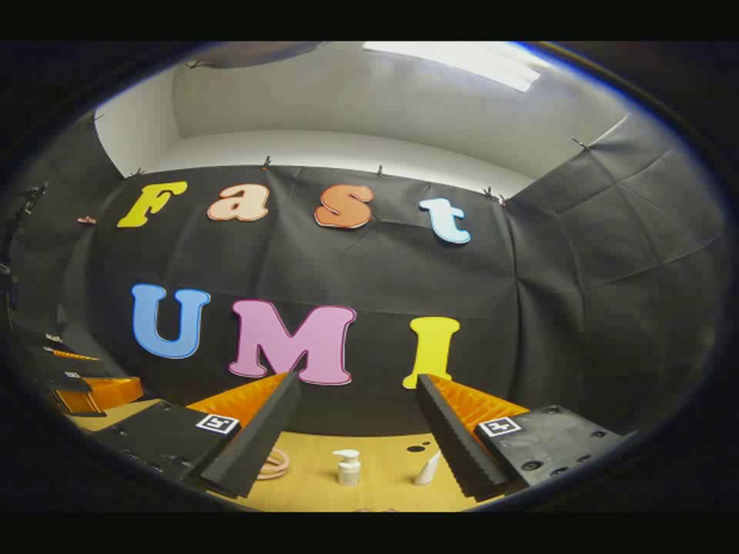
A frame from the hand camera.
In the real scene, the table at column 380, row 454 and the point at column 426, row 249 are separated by 81cm, point to point.
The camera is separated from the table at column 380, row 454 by 57cm.
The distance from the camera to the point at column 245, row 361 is 60cm.
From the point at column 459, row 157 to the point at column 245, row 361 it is 226cm.
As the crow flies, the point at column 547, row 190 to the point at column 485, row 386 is 116cm.
